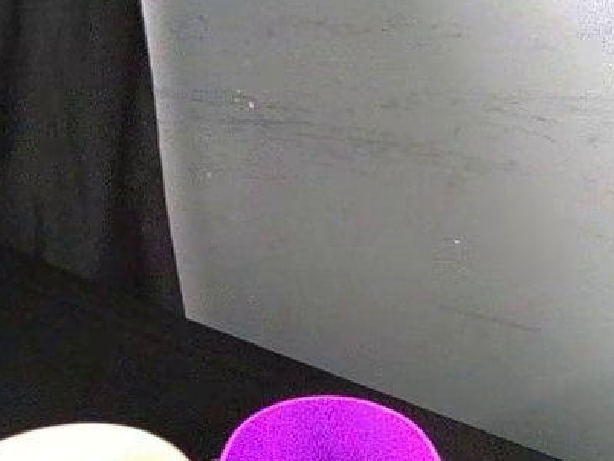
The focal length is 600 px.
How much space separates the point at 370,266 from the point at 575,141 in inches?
11.68

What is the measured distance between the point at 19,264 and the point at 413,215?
1.631 ft

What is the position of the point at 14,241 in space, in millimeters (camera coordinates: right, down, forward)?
(-451, 18, 907)

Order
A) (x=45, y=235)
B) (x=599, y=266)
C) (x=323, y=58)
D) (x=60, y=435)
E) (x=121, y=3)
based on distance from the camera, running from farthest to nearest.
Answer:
(x=45, y=235) > (x=121, y=3) > (x=323, y=58) > (x=599, y=266) > (x=60, y=435)

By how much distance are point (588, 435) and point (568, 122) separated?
0.36 meters

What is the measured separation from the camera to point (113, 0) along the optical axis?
837 mm

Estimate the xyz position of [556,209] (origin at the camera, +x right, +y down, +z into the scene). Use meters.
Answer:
(0.269, -0.022, 0.661)

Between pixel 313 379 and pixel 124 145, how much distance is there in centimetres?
54.7

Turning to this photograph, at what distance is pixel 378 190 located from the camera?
780 millimetres

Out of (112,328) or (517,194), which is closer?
(112,328)

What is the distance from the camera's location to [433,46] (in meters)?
0.70

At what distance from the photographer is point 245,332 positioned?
989 mm

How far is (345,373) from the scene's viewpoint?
0.89m

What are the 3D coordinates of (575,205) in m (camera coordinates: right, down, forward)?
(0.284, -0.026, 0.650)

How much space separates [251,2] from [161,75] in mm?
213

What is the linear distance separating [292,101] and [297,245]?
0.20 meters

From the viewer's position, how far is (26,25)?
2.720 feet

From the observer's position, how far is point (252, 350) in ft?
1.78

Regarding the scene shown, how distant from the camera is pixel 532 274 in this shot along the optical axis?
0.69m

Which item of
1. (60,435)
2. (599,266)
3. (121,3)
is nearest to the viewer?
(60,435)

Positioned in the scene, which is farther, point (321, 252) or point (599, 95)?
point (321, 252)

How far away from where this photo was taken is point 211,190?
0.95 m
